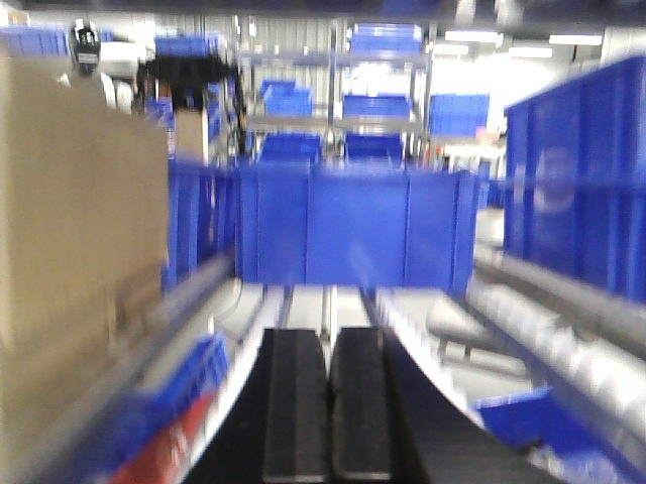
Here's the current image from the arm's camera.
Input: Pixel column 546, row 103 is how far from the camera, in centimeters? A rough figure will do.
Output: Looks like 83 centimeters.
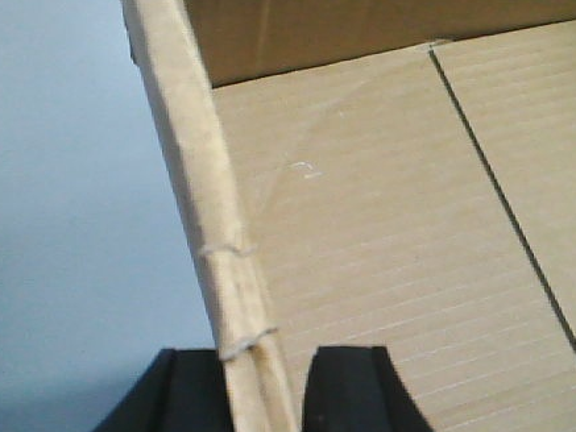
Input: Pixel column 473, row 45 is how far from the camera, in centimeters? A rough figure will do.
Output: Looks like 36 centimeters.
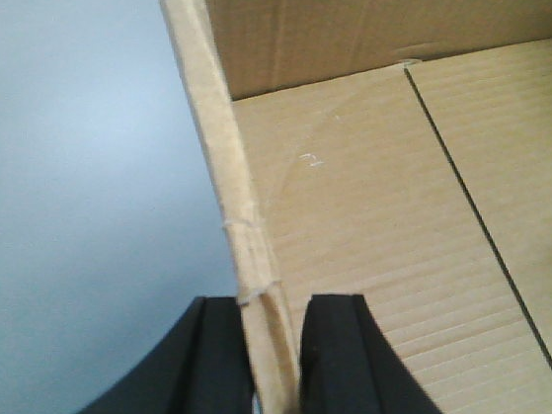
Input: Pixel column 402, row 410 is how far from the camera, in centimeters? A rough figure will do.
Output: Looks like 8 centimeters.
